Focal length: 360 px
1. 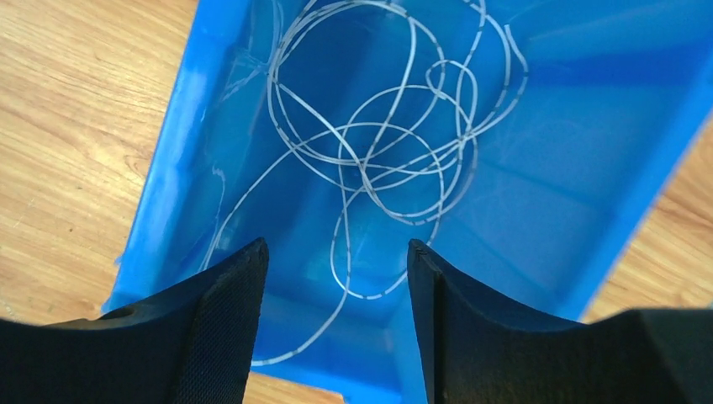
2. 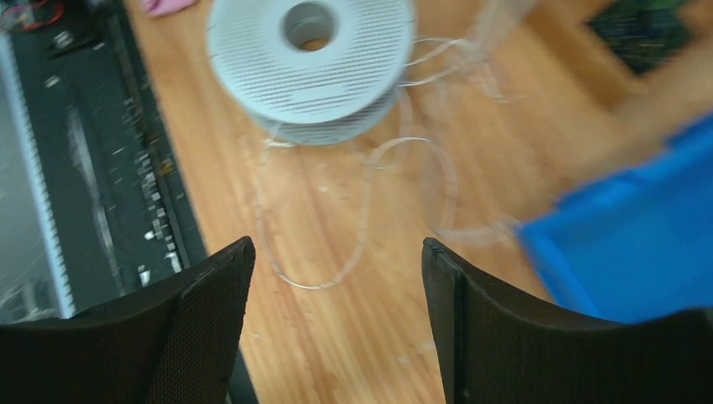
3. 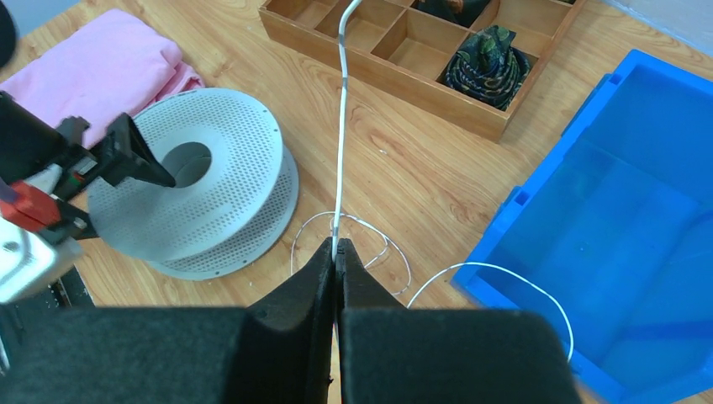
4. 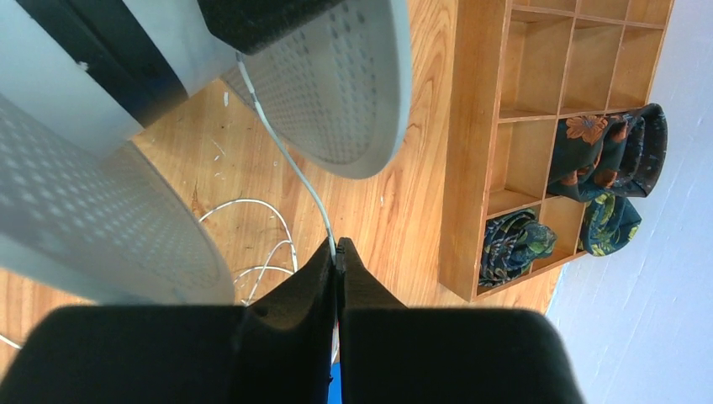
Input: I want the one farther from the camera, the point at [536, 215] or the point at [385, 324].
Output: the point at [536, 215]
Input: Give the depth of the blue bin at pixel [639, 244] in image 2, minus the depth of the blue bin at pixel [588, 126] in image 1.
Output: 216 millimeters
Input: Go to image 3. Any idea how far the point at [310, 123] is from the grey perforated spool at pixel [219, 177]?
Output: 142 millimeters
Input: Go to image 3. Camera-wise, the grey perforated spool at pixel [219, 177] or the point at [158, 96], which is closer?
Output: the grey perforated spool at pixel [219, 177]
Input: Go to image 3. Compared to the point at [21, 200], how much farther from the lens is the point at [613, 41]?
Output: 243 millimeters
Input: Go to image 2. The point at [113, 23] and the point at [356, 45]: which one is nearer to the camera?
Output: the point at [356, 45]
